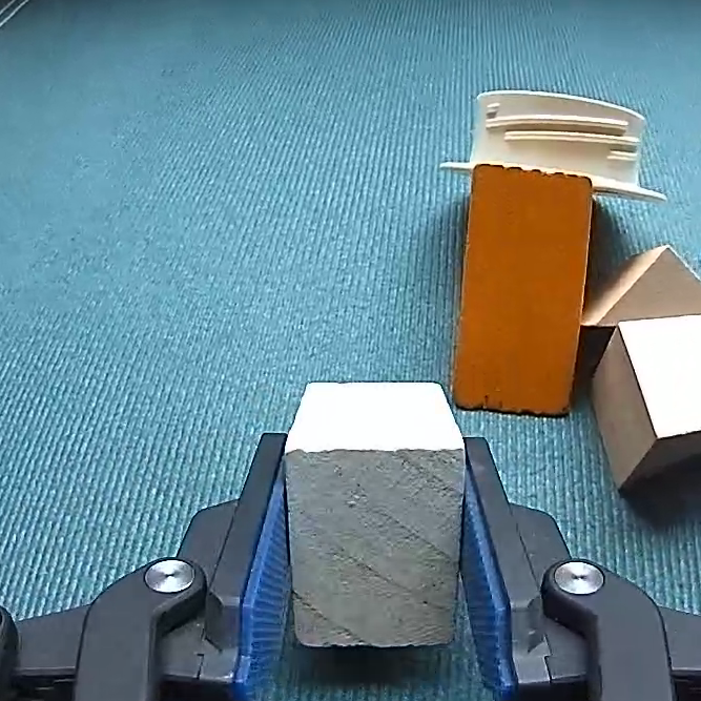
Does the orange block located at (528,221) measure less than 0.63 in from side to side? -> No.
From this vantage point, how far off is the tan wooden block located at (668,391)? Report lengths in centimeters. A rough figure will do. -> 14
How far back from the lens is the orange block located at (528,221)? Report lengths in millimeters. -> 163
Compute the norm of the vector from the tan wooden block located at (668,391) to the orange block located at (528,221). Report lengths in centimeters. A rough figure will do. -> 6
